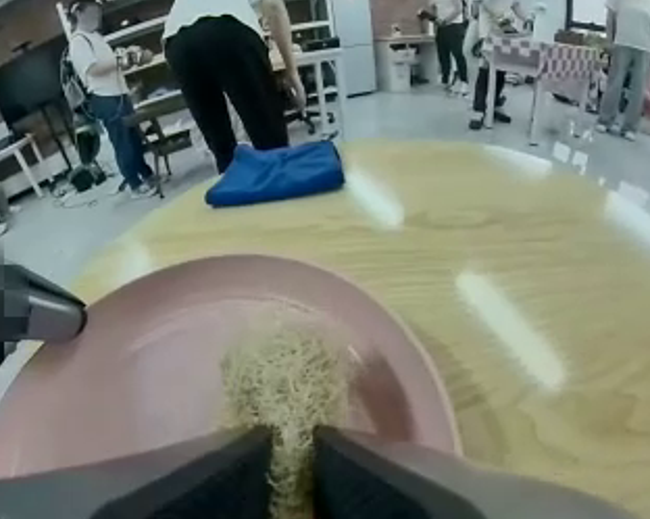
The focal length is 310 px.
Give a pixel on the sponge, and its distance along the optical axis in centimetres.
(284,365), 11 centimeters
